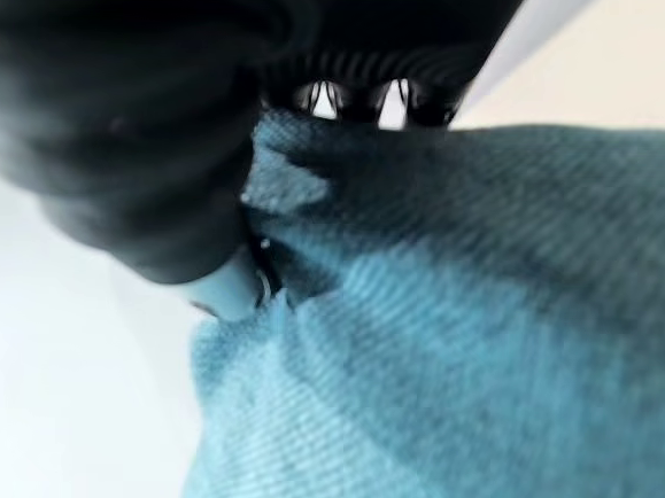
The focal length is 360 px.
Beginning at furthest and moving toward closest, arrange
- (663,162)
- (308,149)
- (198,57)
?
(308,149) → (663,162) → (198,57)

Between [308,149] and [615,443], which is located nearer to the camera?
[615,443]

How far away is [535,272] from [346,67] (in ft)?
0.169

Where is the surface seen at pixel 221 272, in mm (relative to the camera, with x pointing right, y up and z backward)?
(-25, -5, -80)

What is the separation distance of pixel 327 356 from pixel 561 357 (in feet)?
0.144

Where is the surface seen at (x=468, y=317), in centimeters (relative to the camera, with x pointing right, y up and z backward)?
(2.6, -1.3, -6.9)

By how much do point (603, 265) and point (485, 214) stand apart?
2.1cm

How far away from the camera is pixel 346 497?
70 mm

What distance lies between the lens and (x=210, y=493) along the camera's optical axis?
0.091 m

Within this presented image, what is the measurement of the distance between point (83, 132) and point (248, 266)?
0.048m

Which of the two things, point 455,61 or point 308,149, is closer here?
point 455,61

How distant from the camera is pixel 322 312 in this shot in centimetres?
8.4

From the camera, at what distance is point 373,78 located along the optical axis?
0.073 metres

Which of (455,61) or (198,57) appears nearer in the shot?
(198,57)

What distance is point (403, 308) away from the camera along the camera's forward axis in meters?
0.075

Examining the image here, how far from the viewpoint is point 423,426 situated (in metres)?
0.067

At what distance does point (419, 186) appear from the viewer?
0.267 feet

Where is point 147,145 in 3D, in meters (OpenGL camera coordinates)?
(-0.025, 0.014, -0.050)

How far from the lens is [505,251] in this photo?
2.72 inches

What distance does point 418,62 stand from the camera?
2.75 inches

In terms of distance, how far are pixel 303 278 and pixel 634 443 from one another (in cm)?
6.6

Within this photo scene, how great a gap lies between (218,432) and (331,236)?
0.063 m

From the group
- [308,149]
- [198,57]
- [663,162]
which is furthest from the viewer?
[308,149]
